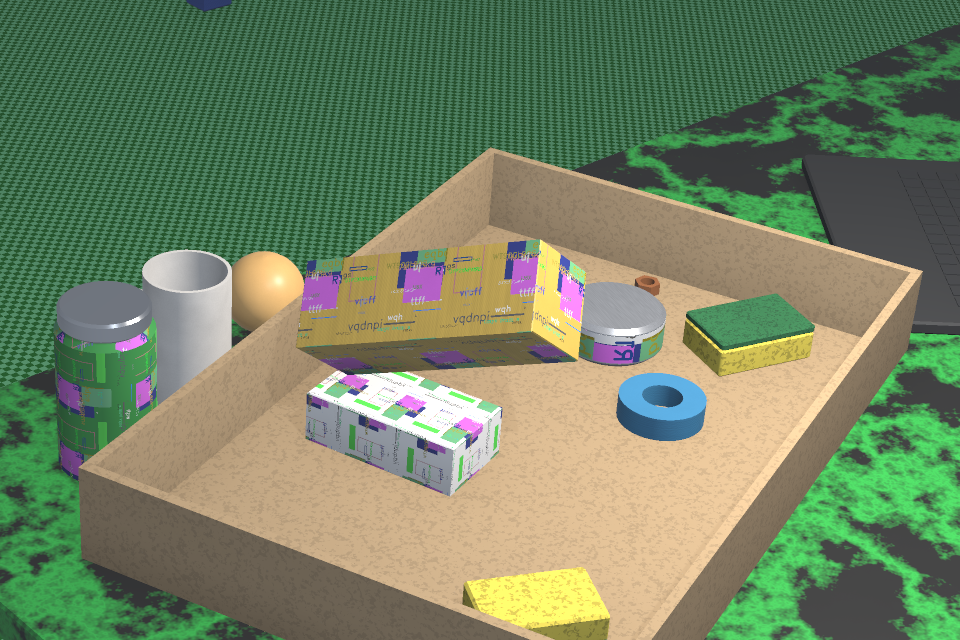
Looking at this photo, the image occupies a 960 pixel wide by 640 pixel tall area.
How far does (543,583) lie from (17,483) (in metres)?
0.39

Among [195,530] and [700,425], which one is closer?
[195,530]

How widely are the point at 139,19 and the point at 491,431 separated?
8.127ft

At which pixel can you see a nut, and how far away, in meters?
[648, 284], 1.805 meters

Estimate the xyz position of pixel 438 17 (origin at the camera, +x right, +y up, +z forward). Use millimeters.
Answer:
(-79, 572, 3960)

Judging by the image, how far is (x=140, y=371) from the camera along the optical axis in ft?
4.80

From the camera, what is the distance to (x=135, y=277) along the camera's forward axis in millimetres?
3027

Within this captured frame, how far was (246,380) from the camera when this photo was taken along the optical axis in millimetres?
1556

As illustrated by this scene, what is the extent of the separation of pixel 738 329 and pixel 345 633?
1.636 ft

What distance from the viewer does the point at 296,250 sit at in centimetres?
313.0

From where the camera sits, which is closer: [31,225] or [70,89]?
[31,225]

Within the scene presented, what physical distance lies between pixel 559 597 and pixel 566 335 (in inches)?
7.53

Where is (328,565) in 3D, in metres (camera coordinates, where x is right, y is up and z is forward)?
(-0.096, -0.155, 1.323)

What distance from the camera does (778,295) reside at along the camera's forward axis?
1.75 meters

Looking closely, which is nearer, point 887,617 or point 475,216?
point 887,617

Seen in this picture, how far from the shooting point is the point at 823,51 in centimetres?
394.2

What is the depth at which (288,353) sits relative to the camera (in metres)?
1.60

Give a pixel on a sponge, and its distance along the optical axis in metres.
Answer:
[748, 334], 1.688 metres

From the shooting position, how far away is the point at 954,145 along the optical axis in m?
2.11
